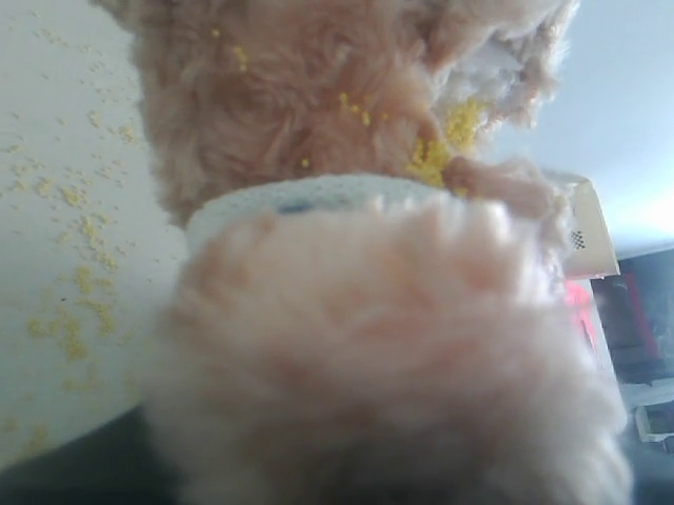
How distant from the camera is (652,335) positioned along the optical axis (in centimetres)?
284.0

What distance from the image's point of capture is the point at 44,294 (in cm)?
21.9

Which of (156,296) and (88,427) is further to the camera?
(156,296)

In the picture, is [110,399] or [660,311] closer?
[110,399]

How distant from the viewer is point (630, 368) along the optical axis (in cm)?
284.4

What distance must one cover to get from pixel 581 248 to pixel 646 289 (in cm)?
177.6

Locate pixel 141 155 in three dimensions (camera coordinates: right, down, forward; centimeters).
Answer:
(-10.5, -4.0, 28.3)

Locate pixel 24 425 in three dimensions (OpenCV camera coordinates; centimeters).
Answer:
(-11.8, 7.5, 19.9)

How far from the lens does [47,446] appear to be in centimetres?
20.5

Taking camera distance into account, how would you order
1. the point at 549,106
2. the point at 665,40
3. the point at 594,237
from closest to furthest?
1. the point at 665,40
2. the point at 549,106
3. the point at 594,237

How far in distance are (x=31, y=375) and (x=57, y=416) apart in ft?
0.066

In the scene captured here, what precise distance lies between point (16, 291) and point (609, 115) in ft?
3.424

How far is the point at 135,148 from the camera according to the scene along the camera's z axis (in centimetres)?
28.1

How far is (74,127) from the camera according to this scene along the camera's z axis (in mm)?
252

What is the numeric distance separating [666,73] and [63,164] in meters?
0.956

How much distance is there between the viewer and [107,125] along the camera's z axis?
27.0 cm

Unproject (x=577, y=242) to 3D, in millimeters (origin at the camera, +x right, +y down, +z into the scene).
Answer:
(599, 34, 1290)

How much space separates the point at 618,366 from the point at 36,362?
10.567 feet

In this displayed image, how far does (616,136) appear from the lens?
1095mm

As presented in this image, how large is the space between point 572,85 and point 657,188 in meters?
0.831

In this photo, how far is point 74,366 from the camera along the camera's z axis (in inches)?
8.72

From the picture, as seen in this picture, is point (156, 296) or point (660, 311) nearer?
point (156, 296)

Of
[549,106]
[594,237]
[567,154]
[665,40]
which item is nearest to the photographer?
[665,40]
